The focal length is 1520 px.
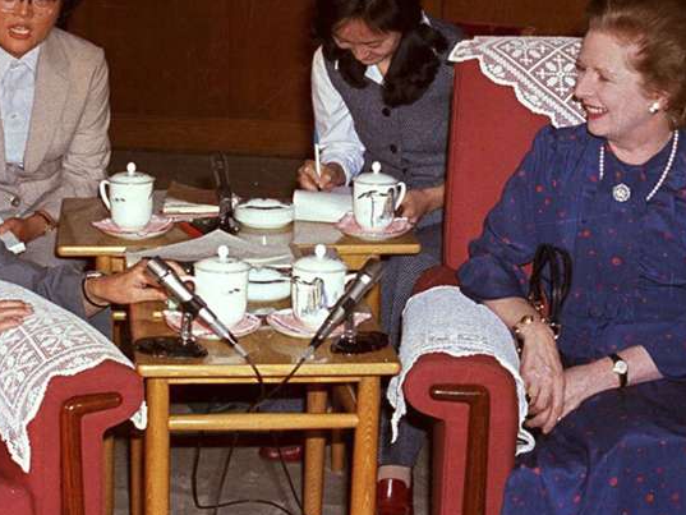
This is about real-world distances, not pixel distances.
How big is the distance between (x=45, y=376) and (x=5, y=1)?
1.43 m

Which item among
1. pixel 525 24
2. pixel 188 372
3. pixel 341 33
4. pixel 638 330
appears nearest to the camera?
pixel 188 372

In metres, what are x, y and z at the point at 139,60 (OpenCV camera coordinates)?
(-0.99, -0.96, 7.38)

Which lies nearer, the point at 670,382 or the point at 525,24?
the point at 670,382

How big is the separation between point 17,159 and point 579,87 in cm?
153

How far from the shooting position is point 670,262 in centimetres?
279

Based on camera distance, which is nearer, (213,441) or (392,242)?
(392,242)

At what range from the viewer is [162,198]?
3.42 m

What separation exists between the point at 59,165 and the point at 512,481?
5.43 ft

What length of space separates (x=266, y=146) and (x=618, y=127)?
4759 mm

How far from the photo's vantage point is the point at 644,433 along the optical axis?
2543 millimetres

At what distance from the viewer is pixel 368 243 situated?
308 cm

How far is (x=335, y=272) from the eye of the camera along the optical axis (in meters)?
2.51

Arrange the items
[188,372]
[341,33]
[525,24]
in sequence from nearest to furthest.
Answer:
[188,372] < [341,33] < [525,24]

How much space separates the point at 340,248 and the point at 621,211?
1.89 ft

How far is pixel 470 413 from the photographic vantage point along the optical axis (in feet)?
8.12

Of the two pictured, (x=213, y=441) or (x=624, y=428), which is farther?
(x=213, y=441)

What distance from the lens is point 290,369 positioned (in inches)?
93.2

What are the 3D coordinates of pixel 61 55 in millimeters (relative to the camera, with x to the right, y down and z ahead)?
(-682, -490, 3648)

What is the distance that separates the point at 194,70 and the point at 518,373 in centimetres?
505

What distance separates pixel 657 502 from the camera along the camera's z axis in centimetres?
253

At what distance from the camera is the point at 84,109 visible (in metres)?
3.68

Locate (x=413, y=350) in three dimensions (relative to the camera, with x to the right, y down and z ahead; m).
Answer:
(0.12, 0.16, 2.56)
